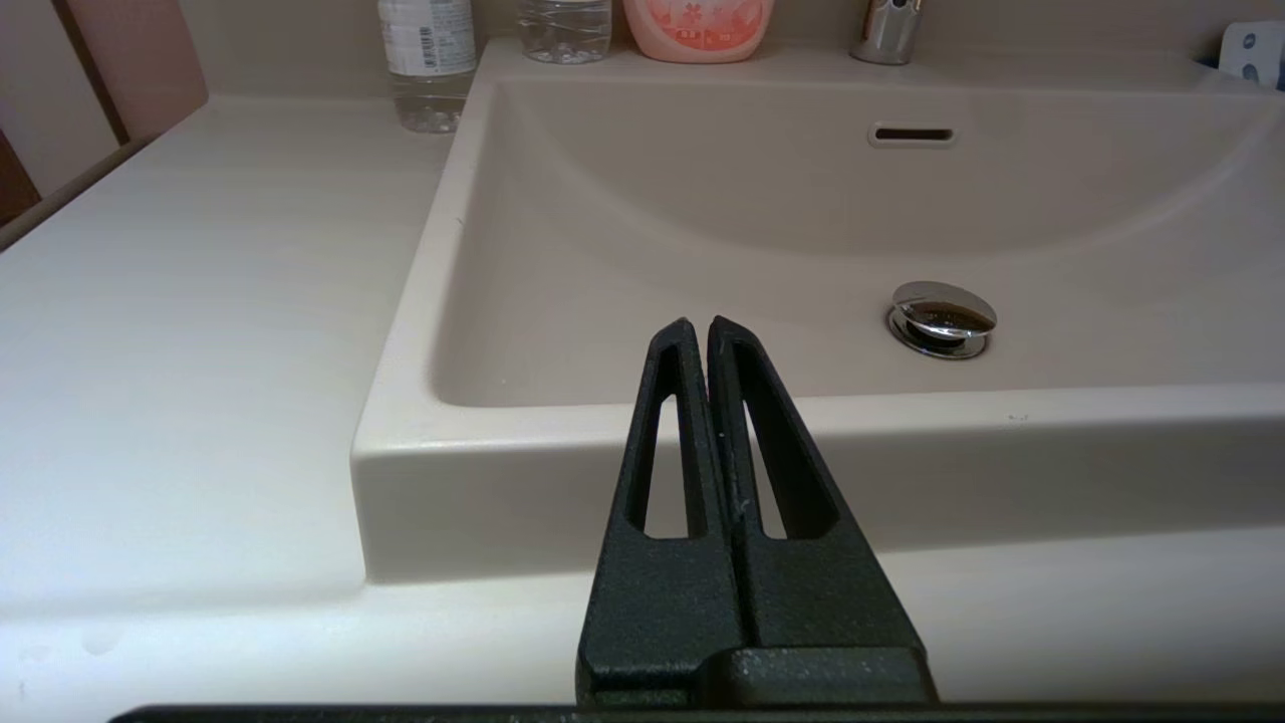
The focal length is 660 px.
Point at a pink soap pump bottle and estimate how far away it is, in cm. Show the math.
Pixel: (689, 31)
Endpoints: (632, 31), (765, 31)
Size in the image = 765 - 632 = 133 px
Physical size ≈ 9.4 cm
Depth = focal length × physical size / size in the image = 660 × 9.4 / 133 = 46.6 cm
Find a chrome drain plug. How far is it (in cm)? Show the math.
Pixel: (944, 319)
Endpoints: (892, 305), (988, 335)
Size in the image = √((988 - 892)² + (335 - 305)²) = 101 px
Physical size ≈ 5.9 cm
Depth = focal length × physical size / size in the image = 660 × 5.9 / 101 = 38.6 cm
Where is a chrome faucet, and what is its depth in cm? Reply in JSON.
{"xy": [894, 33], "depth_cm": 47.6}
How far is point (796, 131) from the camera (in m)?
0.45
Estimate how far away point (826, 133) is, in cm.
45.1
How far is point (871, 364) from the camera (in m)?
0.39
